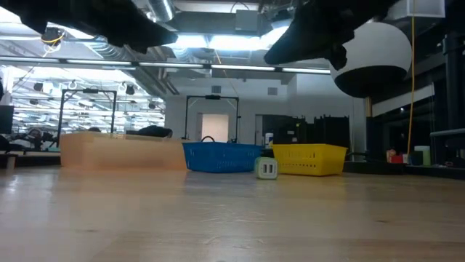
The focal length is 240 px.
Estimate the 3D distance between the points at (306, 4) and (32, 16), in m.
0.38
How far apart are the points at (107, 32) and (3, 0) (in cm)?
15.3
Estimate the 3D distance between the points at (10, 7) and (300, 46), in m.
0.42
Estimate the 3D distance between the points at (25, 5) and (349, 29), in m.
0.43
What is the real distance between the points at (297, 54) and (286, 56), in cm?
1.6
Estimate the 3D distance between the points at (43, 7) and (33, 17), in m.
0.03
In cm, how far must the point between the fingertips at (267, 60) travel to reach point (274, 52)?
1.5
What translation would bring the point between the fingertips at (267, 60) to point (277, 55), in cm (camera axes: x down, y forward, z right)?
-0.2, -1.5, 1.1
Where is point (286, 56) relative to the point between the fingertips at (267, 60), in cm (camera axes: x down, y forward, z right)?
0.0, -1.8, 2.1
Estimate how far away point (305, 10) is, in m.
0.27
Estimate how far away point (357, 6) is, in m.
0.26
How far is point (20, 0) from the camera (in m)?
0.34
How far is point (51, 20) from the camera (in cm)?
34.7
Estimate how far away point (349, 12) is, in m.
0.26
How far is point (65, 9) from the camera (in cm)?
32.7
